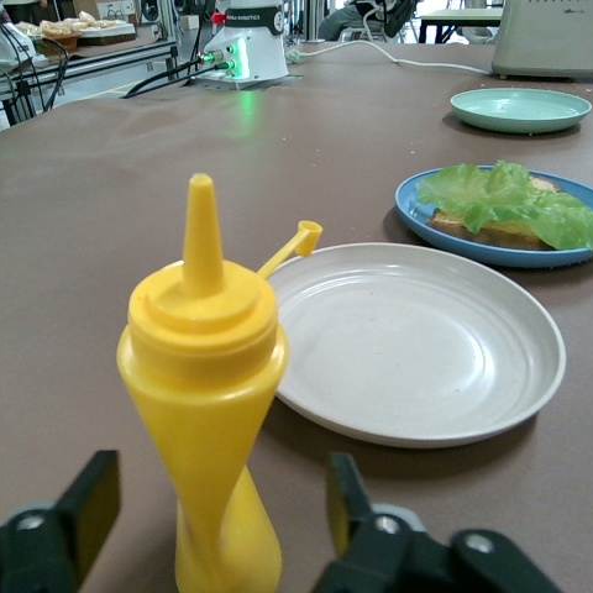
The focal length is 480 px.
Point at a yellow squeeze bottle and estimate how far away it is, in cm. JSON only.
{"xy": [206, 371], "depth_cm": 11.2}
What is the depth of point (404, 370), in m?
0.299
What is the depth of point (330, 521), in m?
0.141
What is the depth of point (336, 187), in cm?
55.8
